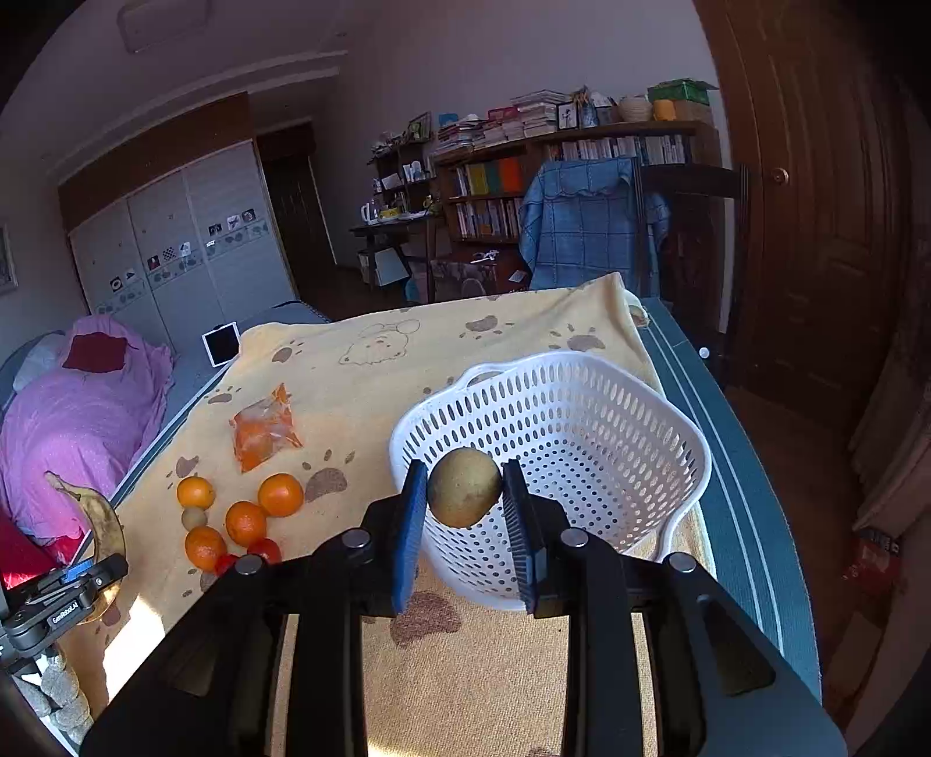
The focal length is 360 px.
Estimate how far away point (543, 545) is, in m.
0.08
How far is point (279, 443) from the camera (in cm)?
33.7
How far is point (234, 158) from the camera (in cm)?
261.0
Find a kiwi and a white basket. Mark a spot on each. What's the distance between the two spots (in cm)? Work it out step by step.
Kiwi: pixel (464, 487), depth ≈ 11.1 cm
White basket: pixel (596, 440), depth ≈ 26.4 cm
Offset across the image ≈ 10.5 cm
Depth offset = 26.4 - 11.1 = 15.3 cm
Straight-line distance = √(offset across the image² + depth offset²) = √(10.5² + 15.3²) = 18.6 cm
